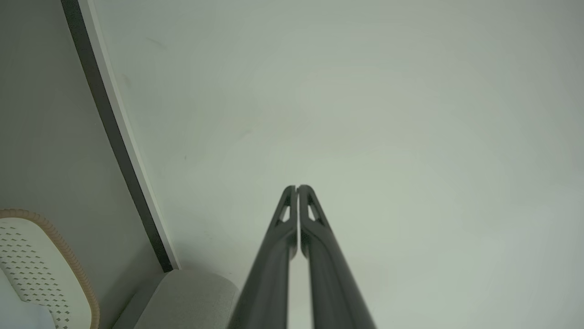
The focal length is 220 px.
<question>From the camera's point of view, is pixel (352, 212) or the wall at (298, 146) farther away?</question>
<answer>pixel (352, 212)</answer>
<question>What's the z-distance of pixel (454, 279) from the camera (millimeters)? Number only.</question>
<answer>796</answer>
<question>Which one is closer up, pixel (465, 32) or pixel (446, 310)?</question>
<answer>pixel (465, 32)</answer>
<question>How far from the camera would you say pixel (539, 226) is (millimeters)? Number only.</question>
<answer>668</answer>
<question>I want to know how far pixel (270, 75) is from the camera. (in millimeters) Number only.</question>
<answer>505</answer>
<question>Please determine how far apart the wall at (298, 146) and pixel (446, 310) are. (in millimeters) Number only.</question>
<answer>932</answer>
